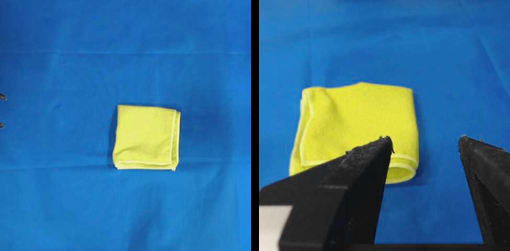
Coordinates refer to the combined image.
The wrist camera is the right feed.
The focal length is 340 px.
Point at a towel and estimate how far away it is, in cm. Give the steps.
Position in the image: (356, 125)
Edge pixels: (297, 126), (418, 136)
Apparent size = √((418 - 297)² + (136 - 126)²) = 121 px
Real size ≈ 14.5 cm
Distance = focal length · real size / apparent size = 340 · 14.5 / 121 = 40.7 cm
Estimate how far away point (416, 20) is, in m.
0.59
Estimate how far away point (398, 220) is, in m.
0.35
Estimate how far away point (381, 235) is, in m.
0.34
